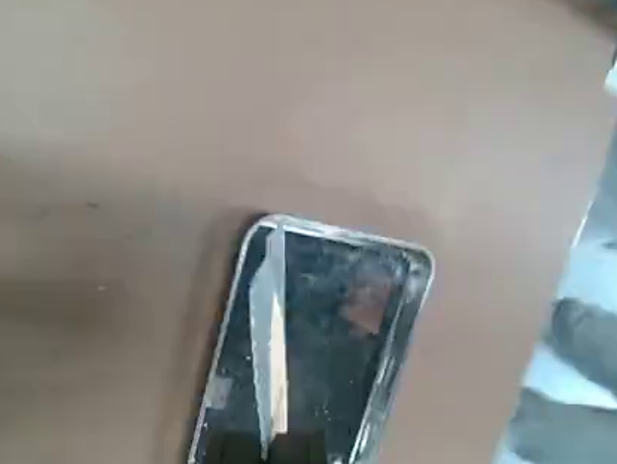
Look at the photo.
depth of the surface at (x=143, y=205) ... 401 mm
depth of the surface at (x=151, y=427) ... 439 mm
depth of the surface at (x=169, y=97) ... 396 mm
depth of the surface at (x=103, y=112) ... 374 mm
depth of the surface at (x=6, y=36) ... 338 mm
